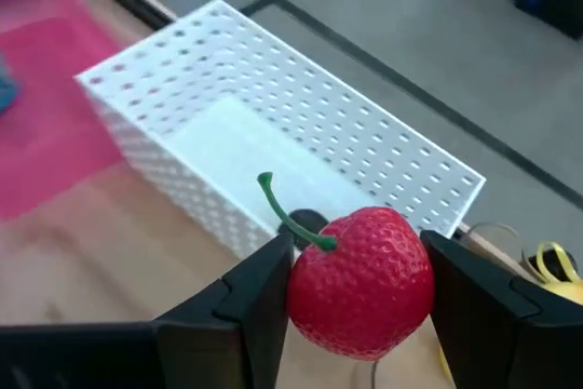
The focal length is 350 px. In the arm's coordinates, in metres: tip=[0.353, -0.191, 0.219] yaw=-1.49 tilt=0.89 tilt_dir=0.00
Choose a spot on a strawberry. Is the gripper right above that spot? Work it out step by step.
Strawberry: at (362, 283)
Spot straight below the gripper: (363, 251)
Offset right in the picture ~ -0.005 m
Offset up in the picture ~ -0.016 m
Picture right, in the arm's axes = (cos(yaw), sin(yaw)) = (cos(-1.49), sin(-1.49)) = (0.081, -0.997)
Picture up, in the arm's axes = (-sin(yaw), cos(yaw)) = (0.997, 0.081)
Move = offset right * picture right + offset up * picture up = -0.005 * (0.081, -0.997) + (-0.016) * (0.997, 0.081) = (-0.016, 0.004) m
Goal = tip + move = (0.353, -0.191) + (-0.016, 0.004) = (0.337, -0.187) m
Distance to move = sqrt((-0.016)**2 + 0.004**2) = 0.016 m
Lined up (within 0.02 m)? 0.016 < 0.02, so yes
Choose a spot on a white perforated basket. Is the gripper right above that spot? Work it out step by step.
White perforated basket: at (309, 141)
Spot straight below the gripper: (363, 251)
Offset right in the picture ~ -0.012 m
Offset up in the picture ~ 0.199 m
Picture right, in the arm's axes = (cos(yaw), sin(yaw)) = (cos(-1.49), sin(-1.49)) = (0.081, -0.997)
Picture up, in the arm's axes = (-sin(yaw), cos(yaw)) = (0.997, 0.081)
Move = offset right * picture right + offset up * picture up = -0.012 * (0.081, -0.997) + 0.199 * (0.997, 0.081) = (0.197, 0.028) m
Goal = tip + move = (0.353, -0.191) + (0.197, 0.028) = (0.550, -0.163) m
Distance to move = sqrt(0.197**2 + 0.028**2) = 0.199 m
Lined up (within 0.02 m)? 0.199 >= 0.02, so no
